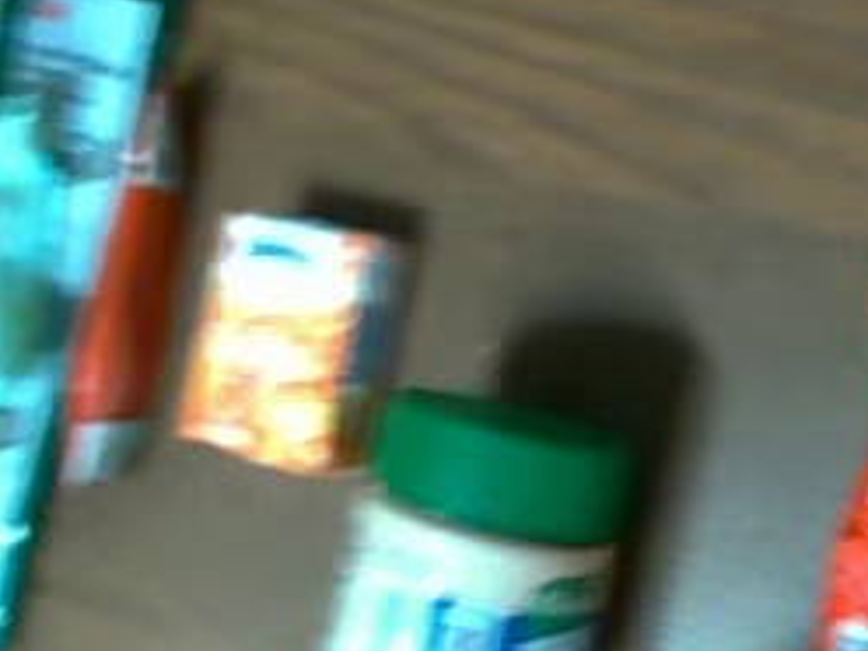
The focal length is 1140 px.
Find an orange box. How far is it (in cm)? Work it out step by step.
Location: (295, 344)
Edge pixels: (265, 465), (322, 226)
Size in the image = sqrt((322 - 265)^2 + (465 - 226)^2) = 246 px
Actual size ≈ 7.4 cm
Distance = focal length * actual size / size in the image = 1140 * 7.4 / 246 = 34.3 cm
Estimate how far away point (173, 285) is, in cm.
40.3
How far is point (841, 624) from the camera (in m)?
0.270
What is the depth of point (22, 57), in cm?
42.9
